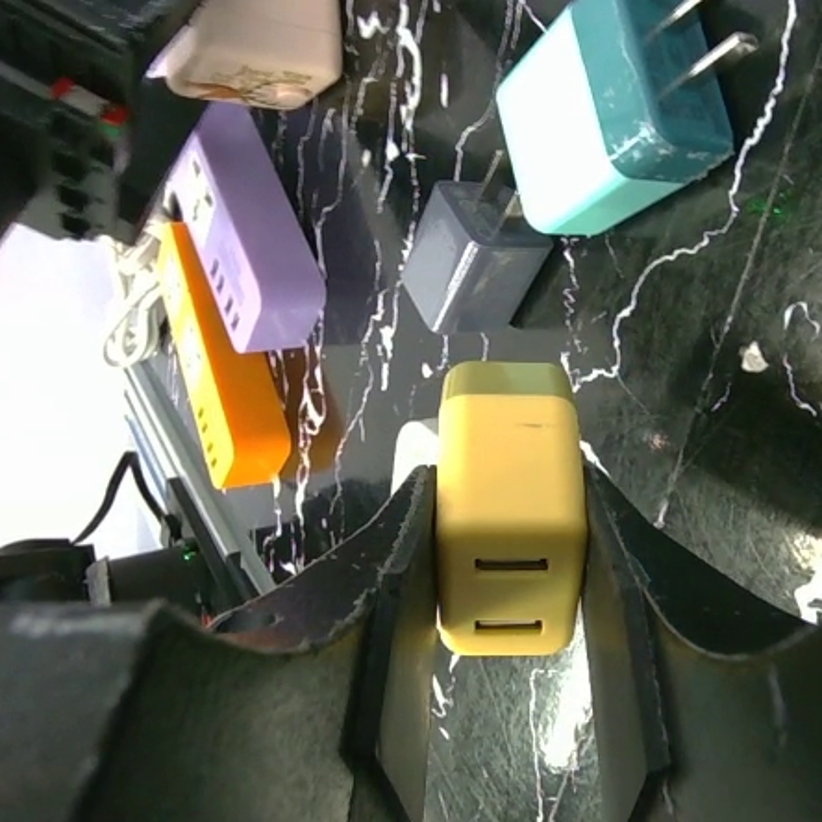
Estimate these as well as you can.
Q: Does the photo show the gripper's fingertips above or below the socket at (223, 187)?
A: In the photo, the gripper's fingertips are below the socket at (223, 187).
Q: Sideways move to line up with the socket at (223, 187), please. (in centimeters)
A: 13 centimeters to the left.
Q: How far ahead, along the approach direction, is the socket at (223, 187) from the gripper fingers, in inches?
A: About 8 inches.
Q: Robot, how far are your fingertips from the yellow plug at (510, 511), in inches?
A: Looks like 1 inch.
